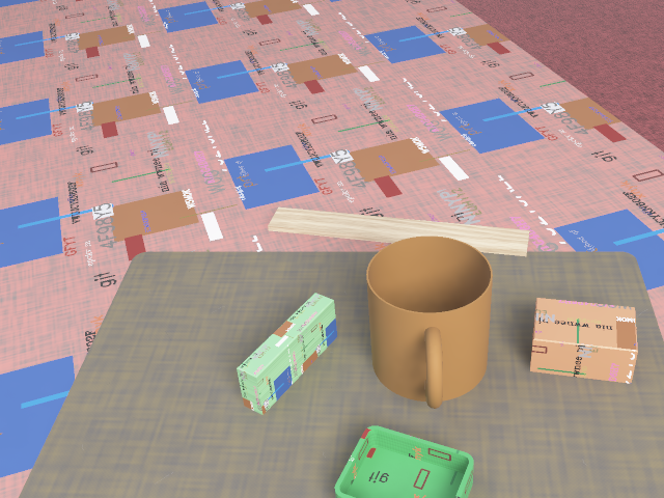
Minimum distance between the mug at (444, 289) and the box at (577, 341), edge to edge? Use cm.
2.9

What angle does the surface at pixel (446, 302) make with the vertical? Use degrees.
0

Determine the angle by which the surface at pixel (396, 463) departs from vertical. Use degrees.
90

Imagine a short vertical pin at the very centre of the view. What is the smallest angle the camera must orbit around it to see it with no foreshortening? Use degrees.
37

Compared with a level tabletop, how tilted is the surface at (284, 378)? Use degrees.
90

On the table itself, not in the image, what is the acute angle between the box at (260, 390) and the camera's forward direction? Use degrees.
38

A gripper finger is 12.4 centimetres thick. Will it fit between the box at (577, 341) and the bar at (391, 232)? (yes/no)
No

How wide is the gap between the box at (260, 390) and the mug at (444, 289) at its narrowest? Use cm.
3.0

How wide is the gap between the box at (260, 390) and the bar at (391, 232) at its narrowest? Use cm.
11.6

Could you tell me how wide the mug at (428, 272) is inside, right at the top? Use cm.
7.9

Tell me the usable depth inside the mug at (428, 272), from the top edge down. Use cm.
7.4

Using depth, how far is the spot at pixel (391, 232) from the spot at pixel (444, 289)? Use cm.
11.9

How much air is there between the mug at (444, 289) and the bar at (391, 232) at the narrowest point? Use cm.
9.0

